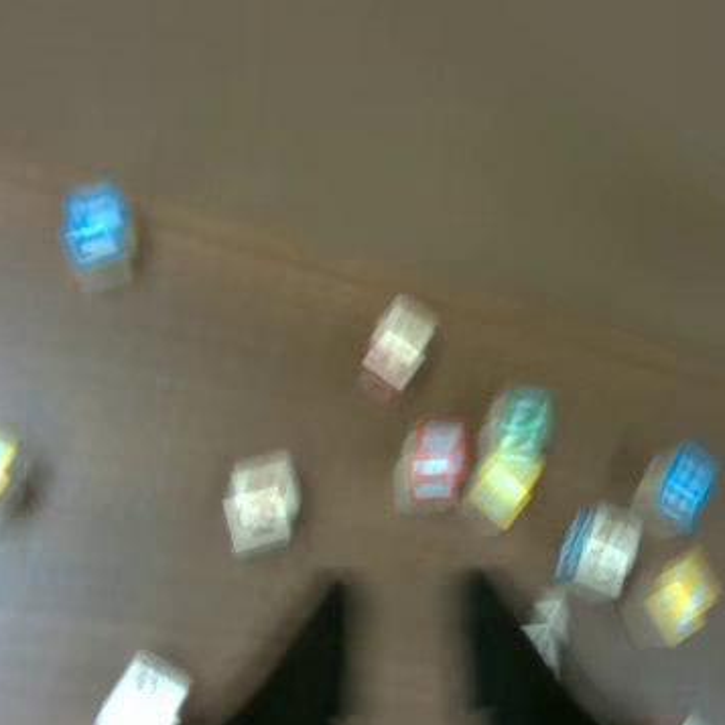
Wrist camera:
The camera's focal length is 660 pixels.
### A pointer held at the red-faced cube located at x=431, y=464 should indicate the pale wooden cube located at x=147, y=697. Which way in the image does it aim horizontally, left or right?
Left.

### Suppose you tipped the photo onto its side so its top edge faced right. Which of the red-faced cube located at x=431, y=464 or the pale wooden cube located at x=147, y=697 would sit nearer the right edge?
The red-faced cube.

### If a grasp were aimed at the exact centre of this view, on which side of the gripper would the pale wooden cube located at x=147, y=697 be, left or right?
Left.

